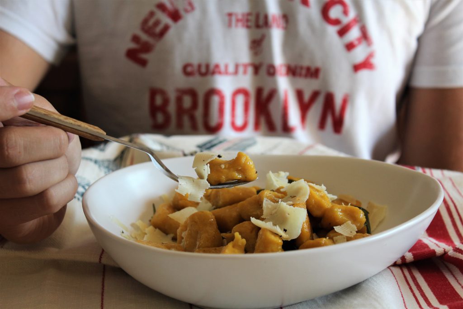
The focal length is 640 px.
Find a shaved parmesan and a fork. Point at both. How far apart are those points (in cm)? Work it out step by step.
Shaved parmesan: pixel (283, 218), depth ≈ 40.5 cm
Fork: pixel (102, 135), depth ≈ 41.8 cm
Gap in the image plane ≈ 12.8 cm
Depth gap = 41.8 - 40.5 = 1.3 cm
Straight-line distance = √(gap in the image plane² + depth gap²) = √(12.8² + 1.3²) = 12.9 cm
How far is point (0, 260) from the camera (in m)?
0.45
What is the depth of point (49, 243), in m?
0.47
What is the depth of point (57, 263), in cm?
45.2
